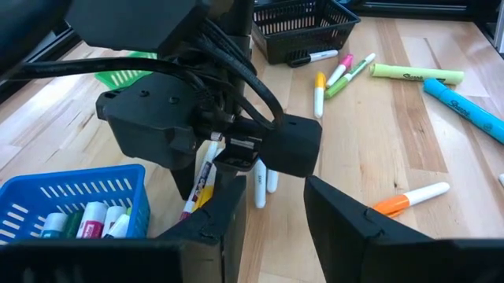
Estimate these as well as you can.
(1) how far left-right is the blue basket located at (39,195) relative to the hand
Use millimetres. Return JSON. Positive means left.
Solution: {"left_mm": 194}
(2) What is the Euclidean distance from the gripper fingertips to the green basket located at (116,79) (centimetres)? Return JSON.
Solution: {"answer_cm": 29.8}
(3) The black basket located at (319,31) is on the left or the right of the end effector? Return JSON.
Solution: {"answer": "right"}
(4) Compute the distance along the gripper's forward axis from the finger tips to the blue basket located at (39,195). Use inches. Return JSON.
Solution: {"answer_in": 3.6}
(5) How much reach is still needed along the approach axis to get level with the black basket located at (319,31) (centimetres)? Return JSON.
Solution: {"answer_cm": 31.2}
